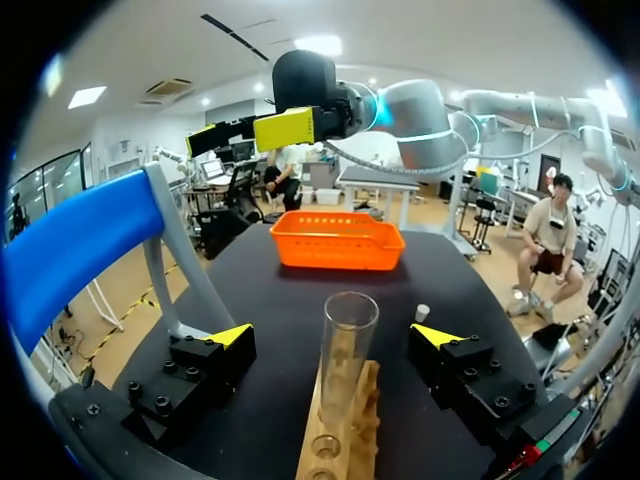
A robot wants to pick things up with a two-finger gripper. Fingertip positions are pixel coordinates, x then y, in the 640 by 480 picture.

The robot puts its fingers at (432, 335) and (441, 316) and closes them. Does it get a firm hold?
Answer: No

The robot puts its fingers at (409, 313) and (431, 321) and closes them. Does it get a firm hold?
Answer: Yes

